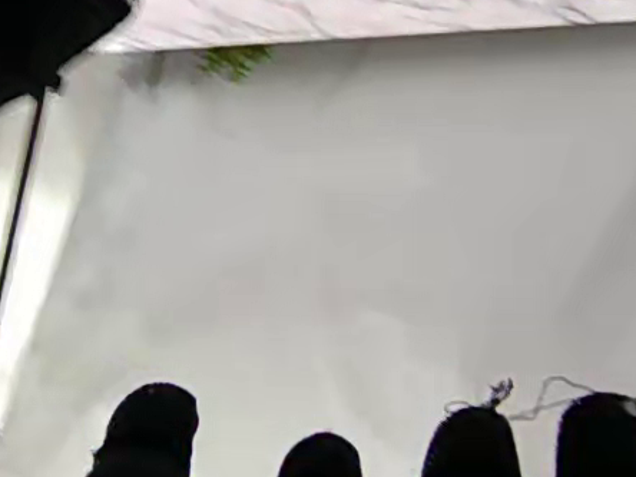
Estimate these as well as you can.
Tell me which of the surface at (x=82, y=337) and the surface at (x=3, y=62) is more distant from the lens.
surface at (x=82, y=337)

